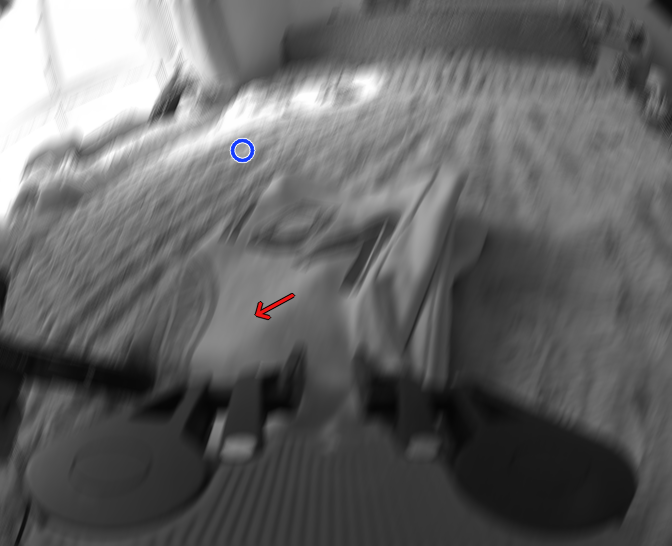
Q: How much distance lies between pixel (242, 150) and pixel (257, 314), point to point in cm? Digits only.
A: 70
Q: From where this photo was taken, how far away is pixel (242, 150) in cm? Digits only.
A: 77
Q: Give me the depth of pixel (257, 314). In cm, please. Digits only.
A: 20
